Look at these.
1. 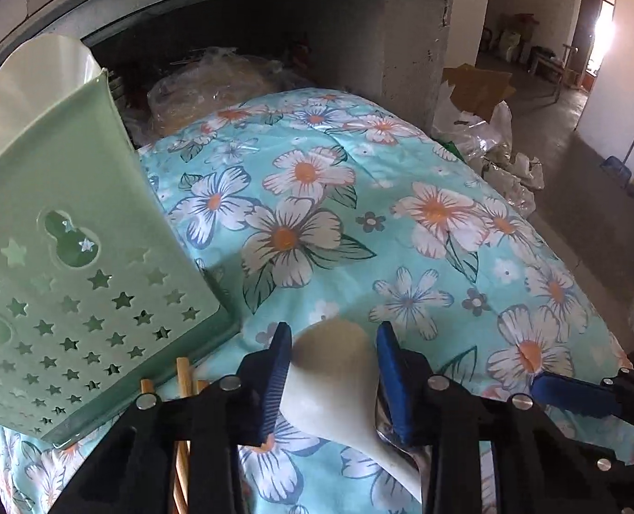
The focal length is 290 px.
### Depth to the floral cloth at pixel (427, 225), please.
The distance between the lens and the floral cloth at pixel (427, 225) is 17.7cm.

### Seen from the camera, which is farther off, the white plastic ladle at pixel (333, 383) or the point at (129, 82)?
Comparing the point at (129, 82) and the white plastic ladle at pixel (333, 383), the more distant object is the point at (129, 82).

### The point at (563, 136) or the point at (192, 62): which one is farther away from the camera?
Between the point at (563, 136) and the point at (192, 62), the object deeper in the scene is the point at (563, 136).

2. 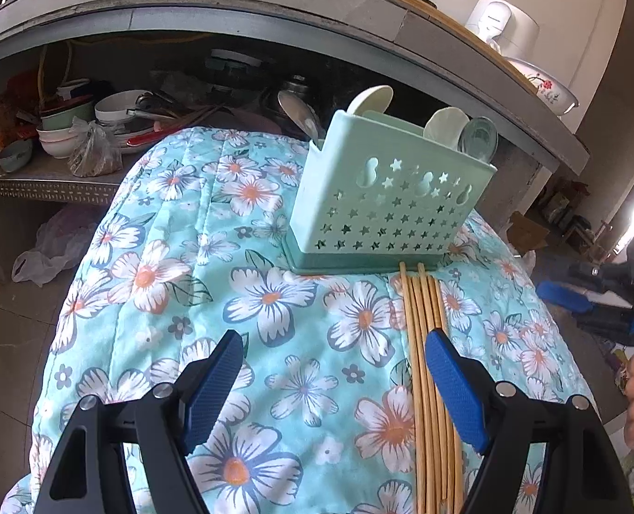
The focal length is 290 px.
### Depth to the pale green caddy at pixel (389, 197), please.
Along the camera's viewing axis, the pale green caddy at pixel (389, 197) is 22.9cm out.

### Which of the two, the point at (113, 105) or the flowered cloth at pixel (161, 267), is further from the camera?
As for the point at (113, 105) and the flowered cloth at pixel (161, 267), the farther away is the point at (113, 105).

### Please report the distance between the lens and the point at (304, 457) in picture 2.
The point at (304, 457) in picture 2 has a depth from the camera of 13.6cm.

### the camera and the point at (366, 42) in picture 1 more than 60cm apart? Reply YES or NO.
NO

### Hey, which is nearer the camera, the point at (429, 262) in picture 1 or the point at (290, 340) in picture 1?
Weighing the point at (429, 262) in picture 1 against the point at (290, 340) in picture 1 for camera distance, the nearer is the point at (290, 340) in picture 1.

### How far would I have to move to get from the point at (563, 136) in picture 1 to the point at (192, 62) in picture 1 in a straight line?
The distance separating the point at (563, 136) in picture 1 and the point at (192, 62) in picture 1 is roughly 230.4cm.

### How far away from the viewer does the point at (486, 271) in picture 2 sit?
The estimated depth of the point at (486, 271) in picture 2 from the camera is 33.8cm.

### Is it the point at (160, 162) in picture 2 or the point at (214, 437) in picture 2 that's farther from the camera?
Of the point at (160, 162) in picture 2 and the point at (214, 437) in picture 2, the one sitting further away is the point at (160, 162) in picture 2.

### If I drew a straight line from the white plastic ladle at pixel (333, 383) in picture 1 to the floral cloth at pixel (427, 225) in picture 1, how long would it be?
The floral cloth at pixel (427, 225) in picture 1 lies at a distance from the white plastic ladle at pixel (333, 383) in picture 1 of about 12.0cm.

